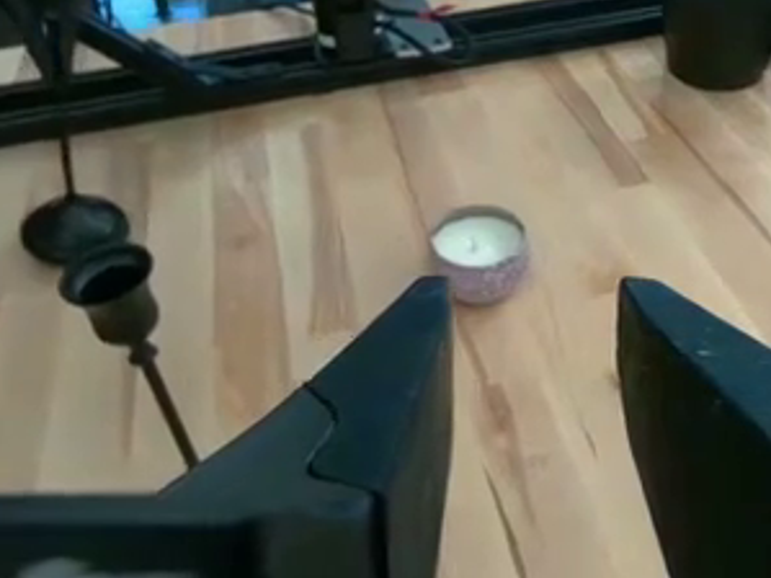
quick depth q: does the matte black candlestick holder at column 107, row 274 need to go farther from the cam or closer to the cam to get to the candle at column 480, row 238?
farther
Keeping the candle where it is, which way must the matte black candlestick holder at column 107, row 274 be moved to reach it, right or left?
right
Is the gripper opening of 3 centimeters too narrow to fit around the candle? True or false?
true
